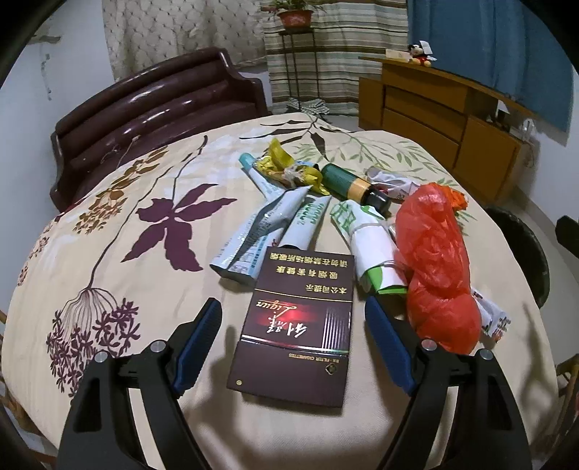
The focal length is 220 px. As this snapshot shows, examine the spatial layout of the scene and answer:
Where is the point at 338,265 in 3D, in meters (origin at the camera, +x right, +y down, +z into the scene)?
(0.027, 0.013, 0.128)

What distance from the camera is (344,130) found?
0.359 meters

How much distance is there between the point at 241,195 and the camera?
0.706ft

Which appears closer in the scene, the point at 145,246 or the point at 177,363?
the point at 177,363

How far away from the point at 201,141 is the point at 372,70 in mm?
2006

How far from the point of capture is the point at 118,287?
152mm

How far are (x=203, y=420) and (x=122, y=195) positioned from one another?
0.335 m

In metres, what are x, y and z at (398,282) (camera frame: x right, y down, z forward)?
(0.057, 0.021, 0.110)

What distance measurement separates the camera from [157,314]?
13.6 centimetres

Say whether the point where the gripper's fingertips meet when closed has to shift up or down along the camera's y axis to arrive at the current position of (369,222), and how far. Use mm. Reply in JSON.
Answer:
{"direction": "up", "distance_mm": 48}

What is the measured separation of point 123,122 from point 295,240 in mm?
2180

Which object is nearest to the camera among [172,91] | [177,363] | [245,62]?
[177,363]

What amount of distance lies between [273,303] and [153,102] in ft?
7.259

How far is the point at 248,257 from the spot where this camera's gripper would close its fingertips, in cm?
4.1

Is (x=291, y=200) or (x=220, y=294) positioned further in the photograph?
(x=291, y=200)

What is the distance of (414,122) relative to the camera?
3.789ft

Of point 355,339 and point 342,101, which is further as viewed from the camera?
point 342,101

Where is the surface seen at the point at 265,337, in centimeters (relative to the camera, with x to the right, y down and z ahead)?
(-1.4, 4.7, 10.3)

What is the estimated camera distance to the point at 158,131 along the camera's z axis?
4.608 ft

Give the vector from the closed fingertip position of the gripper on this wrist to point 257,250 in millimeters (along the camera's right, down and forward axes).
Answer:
(-24, -30, 20)

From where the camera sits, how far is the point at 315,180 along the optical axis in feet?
0.621

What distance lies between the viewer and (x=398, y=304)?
0.125m

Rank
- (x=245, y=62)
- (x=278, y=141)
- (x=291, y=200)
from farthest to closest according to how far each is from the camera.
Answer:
(x=245, y=62) > (x=278, y=141) > (x=291, y=200)

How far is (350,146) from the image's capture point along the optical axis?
0.266 metres

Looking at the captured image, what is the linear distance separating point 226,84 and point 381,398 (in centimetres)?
233.2

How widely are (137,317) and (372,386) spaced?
0.169 metres

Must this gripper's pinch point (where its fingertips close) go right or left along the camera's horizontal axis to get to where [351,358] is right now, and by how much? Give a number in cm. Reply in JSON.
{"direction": "right", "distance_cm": 3.3}
